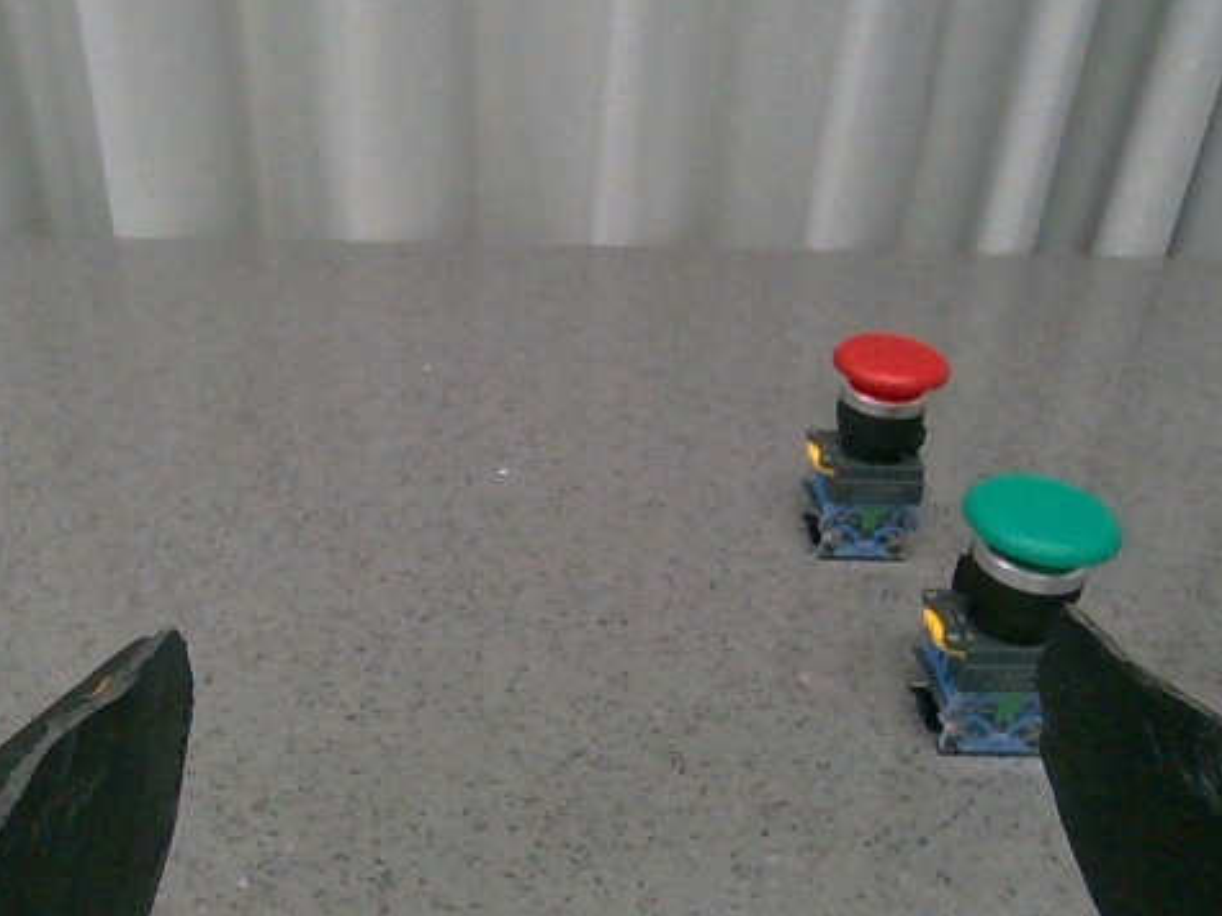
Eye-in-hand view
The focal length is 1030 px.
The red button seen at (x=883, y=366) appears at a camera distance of 0.345 meters.
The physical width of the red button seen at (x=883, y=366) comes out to 0.037 meters.
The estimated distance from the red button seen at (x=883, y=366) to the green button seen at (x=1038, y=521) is 0.090 meters.
